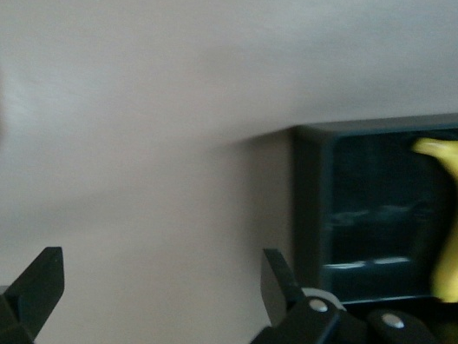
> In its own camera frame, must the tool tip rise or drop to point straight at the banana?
up
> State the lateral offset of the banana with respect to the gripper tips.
right by 28.2 centimeters
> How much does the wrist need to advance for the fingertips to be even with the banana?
18.8 centimeters
